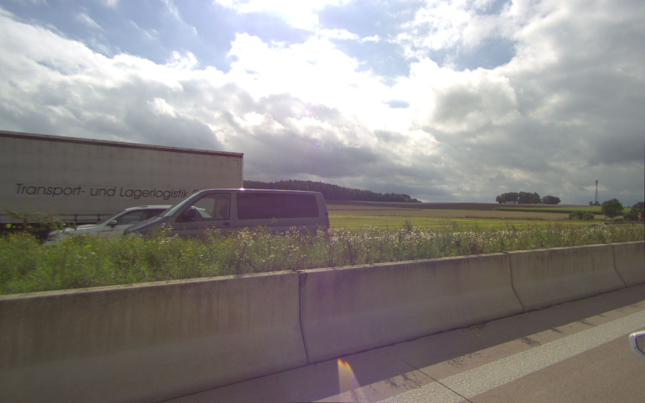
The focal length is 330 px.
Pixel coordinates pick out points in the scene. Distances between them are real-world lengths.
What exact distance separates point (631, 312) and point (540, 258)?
4.23ft

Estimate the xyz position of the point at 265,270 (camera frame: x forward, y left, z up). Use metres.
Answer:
(3.37, 0.60, -0.65)

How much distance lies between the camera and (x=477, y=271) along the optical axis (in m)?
4.63

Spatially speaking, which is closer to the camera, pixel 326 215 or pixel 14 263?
pixel 14 263

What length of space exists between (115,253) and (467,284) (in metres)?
4.31

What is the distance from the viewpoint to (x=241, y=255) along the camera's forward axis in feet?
11.1

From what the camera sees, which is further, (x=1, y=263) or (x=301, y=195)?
(x=301, y=195)

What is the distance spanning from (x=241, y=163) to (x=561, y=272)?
12043mm

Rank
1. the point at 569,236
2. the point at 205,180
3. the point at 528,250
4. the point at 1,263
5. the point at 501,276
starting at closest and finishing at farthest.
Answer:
the point at 1,263
the point at 501,276
the point at 528,250
the point at 569,236
the point at 205,180

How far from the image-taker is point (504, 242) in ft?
18.1

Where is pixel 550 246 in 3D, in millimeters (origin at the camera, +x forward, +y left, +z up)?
(5719, -3891, -710)

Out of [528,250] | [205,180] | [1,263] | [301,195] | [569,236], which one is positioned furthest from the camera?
[205,180]

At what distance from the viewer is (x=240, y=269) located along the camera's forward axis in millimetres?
3200

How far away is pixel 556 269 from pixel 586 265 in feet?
3.58

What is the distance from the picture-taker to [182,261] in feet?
11.9

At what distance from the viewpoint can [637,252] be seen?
7453mm

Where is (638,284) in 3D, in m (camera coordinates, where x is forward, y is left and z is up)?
(6.55, -6.20, -1.54)

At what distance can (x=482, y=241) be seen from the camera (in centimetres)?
506

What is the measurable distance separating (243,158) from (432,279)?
1182 centimetres

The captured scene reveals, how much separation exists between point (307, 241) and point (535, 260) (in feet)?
12.2

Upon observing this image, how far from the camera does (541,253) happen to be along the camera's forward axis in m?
5.45

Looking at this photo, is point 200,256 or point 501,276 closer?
point 200,256

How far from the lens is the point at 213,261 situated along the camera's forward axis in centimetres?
358
